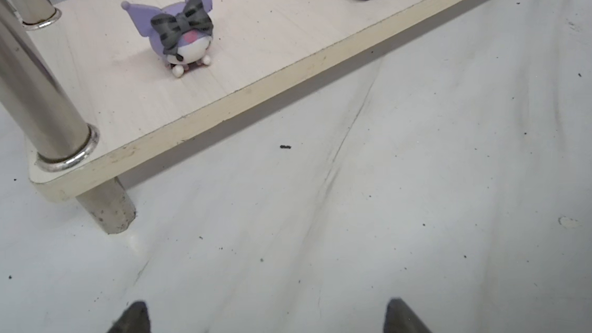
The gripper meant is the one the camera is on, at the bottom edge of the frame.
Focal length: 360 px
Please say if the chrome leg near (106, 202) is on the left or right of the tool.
left
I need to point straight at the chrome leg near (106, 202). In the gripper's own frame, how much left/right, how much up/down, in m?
left 0.091 metres and down 0.044 metres
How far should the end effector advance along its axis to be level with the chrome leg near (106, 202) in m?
around 0.103 metres
